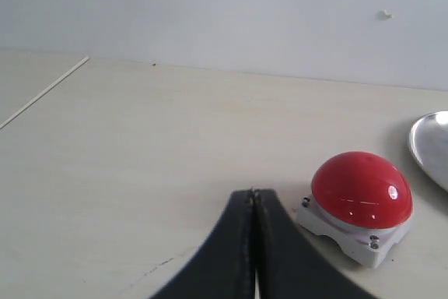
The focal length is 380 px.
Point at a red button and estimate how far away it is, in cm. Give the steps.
Location: (358, 187)
Edges: (348, 223), (381, 157)
Span in pixels = √((381 - 348)² + (223 - 157)²) = 74 px
Real span ≈ 6.8 cm
Distance = focal length × real span / span in pixels = 380 × 6.8 / 74 = 34.9 cm
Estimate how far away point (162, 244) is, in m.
0.356
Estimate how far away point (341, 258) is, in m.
0.354
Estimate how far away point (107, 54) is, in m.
0.736
